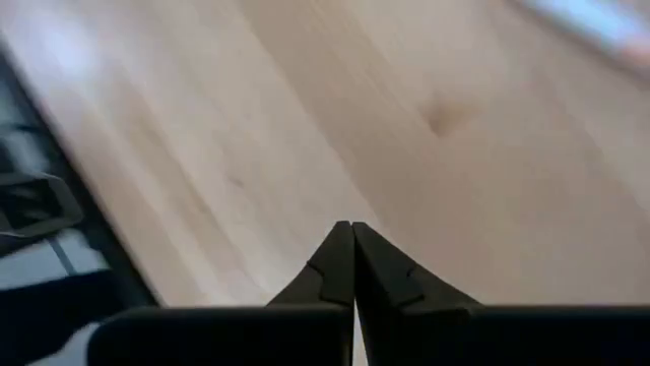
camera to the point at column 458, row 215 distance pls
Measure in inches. approx. 6.1 inches
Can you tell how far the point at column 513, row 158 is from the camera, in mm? approx. 141 millimeters
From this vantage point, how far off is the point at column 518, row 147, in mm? approx. 139 millimeters
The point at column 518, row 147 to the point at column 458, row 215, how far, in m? approx. 0.039 meters
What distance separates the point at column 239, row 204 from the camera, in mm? approx. 201 millimeters
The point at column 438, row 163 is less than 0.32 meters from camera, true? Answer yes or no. yes
